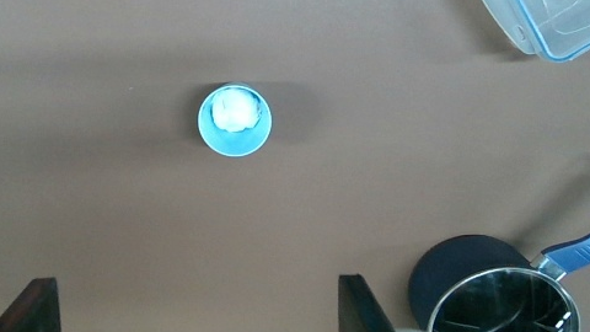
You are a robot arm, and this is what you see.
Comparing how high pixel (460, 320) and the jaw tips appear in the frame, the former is lower.
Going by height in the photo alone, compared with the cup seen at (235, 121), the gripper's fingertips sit lower.
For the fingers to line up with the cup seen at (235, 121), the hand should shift 2 cm to the right.
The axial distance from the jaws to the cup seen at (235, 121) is 39 cm.
